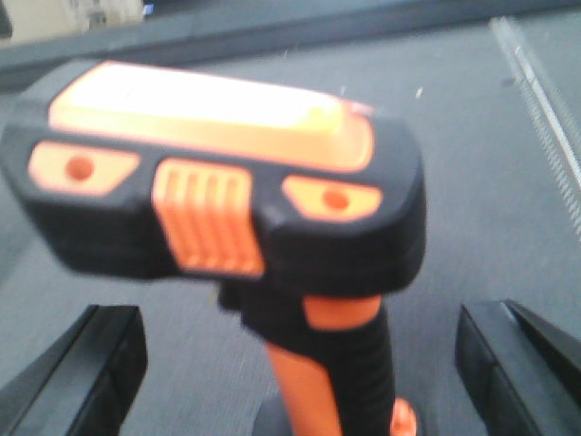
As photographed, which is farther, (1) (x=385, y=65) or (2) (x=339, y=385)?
(1) (x=385, y=65)

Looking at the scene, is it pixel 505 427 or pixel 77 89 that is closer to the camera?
pixel 505 427

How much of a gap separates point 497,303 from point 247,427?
176 millimetres

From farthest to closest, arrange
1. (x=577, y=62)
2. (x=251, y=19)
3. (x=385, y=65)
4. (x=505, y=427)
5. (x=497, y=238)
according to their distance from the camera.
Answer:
(x=251, y=19), (x=385, y=65), (x=577, y=62), (x=497, y=238), (x=505, y=427)

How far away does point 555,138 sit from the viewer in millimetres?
391

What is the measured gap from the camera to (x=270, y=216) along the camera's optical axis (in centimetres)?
10.9

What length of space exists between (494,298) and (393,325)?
60 millimetres

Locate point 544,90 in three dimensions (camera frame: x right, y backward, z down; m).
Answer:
(0.248, -0.458, -0.124)

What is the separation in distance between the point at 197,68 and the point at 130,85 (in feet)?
2.141

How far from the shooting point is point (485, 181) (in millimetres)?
365

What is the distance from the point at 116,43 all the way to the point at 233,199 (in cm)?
79.3

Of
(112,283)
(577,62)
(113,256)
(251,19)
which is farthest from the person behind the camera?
(251,19)

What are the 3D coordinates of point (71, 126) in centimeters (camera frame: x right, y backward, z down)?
(-5.4, -11.7, -2.3)

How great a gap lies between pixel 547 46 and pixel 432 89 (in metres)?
0.154

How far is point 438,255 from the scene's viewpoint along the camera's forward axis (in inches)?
12.28

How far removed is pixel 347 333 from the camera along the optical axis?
14.7 cm

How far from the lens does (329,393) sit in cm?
16.6

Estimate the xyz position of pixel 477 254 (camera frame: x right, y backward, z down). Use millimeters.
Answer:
(121, -306, 23)

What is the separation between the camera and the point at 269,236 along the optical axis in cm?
11.0

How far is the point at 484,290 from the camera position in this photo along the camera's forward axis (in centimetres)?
28.2

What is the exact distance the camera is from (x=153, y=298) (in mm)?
337

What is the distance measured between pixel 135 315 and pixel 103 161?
0.037 meters

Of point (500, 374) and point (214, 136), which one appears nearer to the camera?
point (500, 374)
